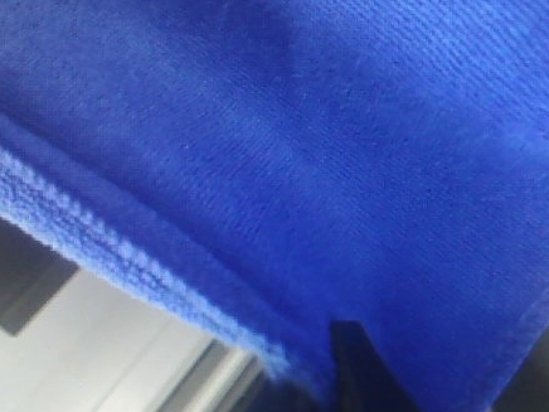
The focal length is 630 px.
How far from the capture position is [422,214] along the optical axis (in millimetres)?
130

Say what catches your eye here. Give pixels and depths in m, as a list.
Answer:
- cloth (359, 91): 0.128 m

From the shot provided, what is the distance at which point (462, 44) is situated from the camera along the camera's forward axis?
0.118 m

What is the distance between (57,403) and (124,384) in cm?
3.2

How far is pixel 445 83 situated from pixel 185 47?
54 millimetres

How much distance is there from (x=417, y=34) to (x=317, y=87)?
0.023 metres

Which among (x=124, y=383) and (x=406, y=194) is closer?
(x=406, y=194)

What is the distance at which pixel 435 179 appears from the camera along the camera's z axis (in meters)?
0.129

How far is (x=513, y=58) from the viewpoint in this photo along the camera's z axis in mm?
116

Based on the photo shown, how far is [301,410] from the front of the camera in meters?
0.086

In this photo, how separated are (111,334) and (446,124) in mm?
232

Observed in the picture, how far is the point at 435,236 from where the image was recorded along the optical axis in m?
0.129

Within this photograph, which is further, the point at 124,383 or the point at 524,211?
the point at 124,383

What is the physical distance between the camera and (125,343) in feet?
1.035

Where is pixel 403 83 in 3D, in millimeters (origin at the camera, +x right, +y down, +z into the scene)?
(26, -25, 125)

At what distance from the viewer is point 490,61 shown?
0.118m

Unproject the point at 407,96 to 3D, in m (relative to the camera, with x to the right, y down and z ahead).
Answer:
(0.027, -0.022, 0.126)
